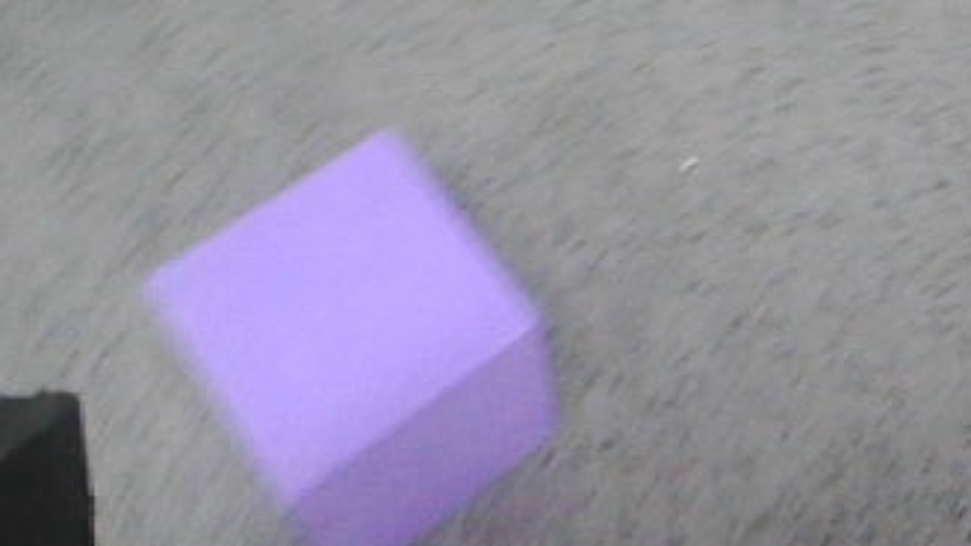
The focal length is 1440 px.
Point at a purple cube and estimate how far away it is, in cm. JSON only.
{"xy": [367, 346], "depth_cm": 29.7}
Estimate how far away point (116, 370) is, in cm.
36.2
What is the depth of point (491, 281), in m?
0.303
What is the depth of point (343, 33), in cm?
41.6
